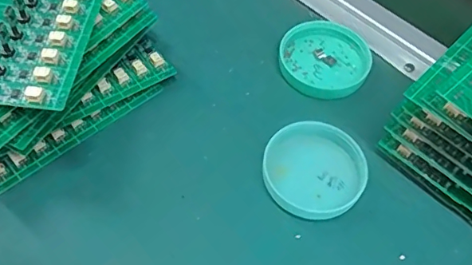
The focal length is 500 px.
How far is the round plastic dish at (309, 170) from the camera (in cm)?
32.1
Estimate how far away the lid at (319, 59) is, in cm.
37.6
